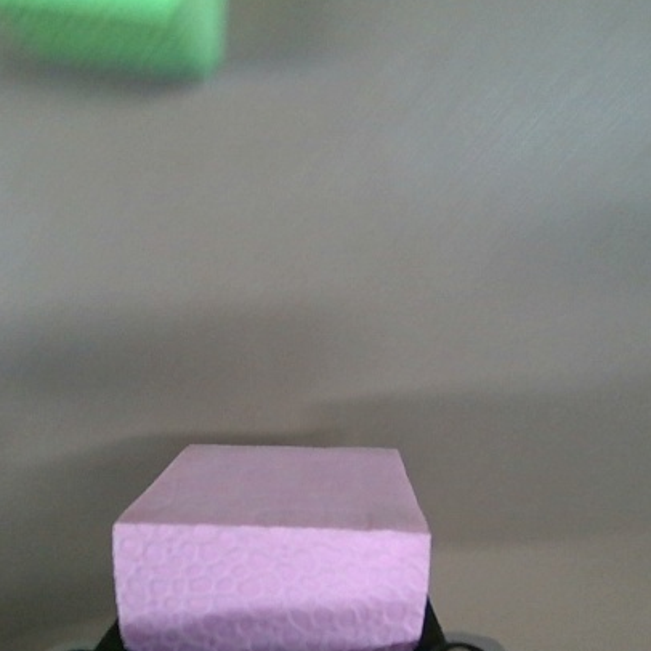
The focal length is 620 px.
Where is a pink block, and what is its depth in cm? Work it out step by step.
Location: (273, 563)
Endpoints: (117, 598), (425, 598)
Span in the image = 425 - 117 = 308 px
Actual span: about 6.1 cm
Depth = focal length * actual span / span in the image = 620 * 6.1 / 308 = 12.3 cm
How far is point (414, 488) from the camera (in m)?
0.240
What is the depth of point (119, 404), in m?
0.233
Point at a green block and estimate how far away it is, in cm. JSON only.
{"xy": [162, 29], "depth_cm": 16.2}
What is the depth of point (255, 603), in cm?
12.3
